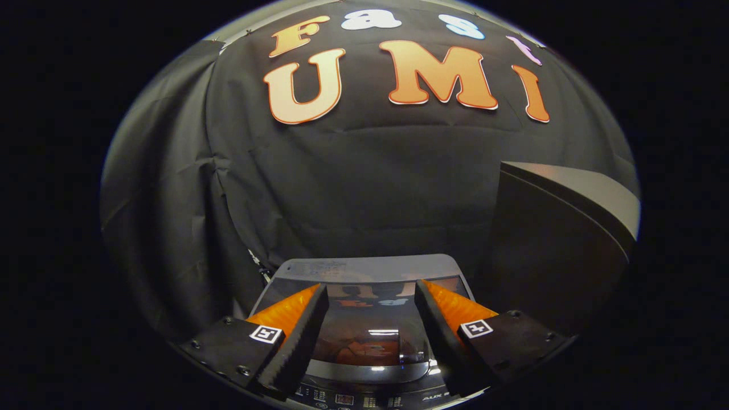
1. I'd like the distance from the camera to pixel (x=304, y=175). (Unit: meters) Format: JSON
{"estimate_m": 0.591}
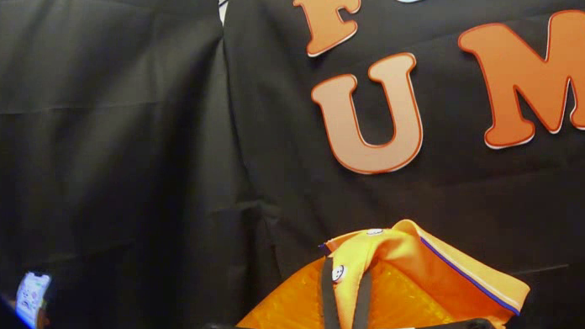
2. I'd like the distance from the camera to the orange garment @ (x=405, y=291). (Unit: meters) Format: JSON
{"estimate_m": 0.098}
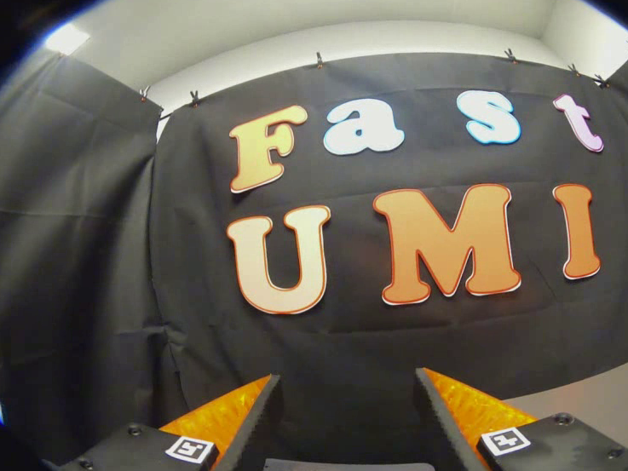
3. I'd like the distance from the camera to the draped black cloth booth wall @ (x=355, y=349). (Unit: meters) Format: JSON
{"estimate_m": 0.635}
